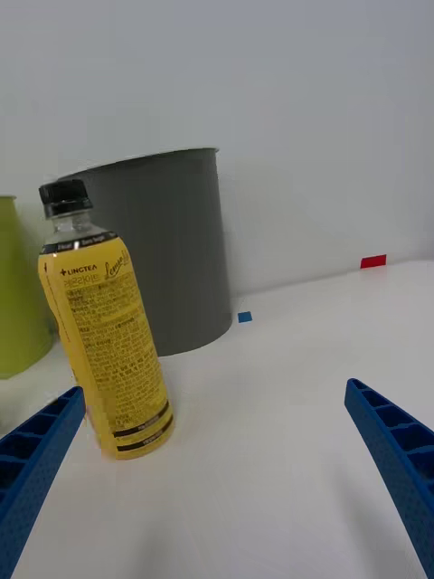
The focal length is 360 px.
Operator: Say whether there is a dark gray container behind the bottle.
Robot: Yes, there is.
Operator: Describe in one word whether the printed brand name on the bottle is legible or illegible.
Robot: Legible
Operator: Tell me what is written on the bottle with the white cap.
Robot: The bottle's cap is black; it reads "LINGTEA".
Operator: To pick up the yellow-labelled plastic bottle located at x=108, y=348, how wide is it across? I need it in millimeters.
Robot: 58 mm
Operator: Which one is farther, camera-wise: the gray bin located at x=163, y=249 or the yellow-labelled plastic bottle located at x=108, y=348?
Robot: the gray bin
